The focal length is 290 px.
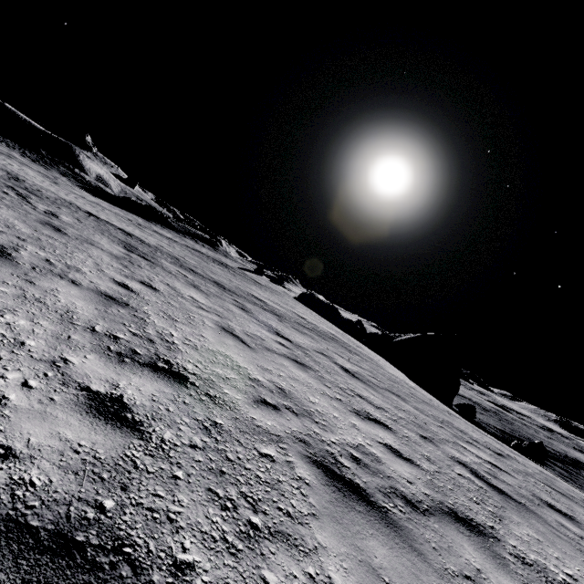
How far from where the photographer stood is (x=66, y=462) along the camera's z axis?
1.75 metres

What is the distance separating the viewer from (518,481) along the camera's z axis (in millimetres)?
6469

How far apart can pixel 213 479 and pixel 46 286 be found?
364 centimetres

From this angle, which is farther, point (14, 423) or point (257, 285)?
point (257, 285)

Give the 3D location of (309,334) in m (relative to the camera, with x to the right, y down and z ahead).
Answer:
(0.78, 1.86, 12.80)

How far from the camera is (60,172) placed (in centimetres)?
4259

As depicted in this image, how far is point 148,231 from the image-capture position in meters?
24.2

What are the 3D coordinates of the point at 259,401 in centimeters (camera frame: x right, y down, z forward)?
(-43, 147, 389)

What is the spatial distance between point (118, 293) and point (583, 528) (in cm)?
964

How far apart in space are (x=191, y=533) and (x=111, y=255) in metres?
8.02

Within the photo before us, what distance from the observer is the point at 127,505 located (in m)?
1.69

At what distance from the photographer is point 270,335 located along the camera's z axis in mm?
8469

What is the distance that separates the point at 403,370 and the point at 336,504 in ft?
84.2

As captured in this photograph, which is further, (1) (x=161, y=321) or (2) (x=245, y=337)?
(2) (x=245, y=337)

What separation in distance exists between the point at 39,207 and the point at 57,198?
6.31 meters

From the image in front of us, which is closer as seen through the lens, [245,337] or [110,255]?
[245,337]

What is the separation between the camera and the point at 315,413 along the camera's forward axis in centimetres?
448

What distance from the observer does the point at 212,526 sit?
1826 mm

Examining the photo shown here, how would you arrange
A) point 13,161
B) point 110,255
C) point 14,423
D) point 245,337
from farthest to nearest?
1. point 13,161
2. point 110,255
3. point 245,337
4. point 14,423

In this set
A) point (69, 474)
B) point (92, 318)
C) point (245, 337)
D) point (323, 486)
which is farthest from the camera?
point (245, 337)

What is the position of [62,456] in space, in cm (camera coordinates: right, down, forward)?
(-140, 100, 178)

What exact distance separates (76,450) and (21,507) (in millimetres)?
448

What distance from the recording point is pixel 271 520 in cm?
211
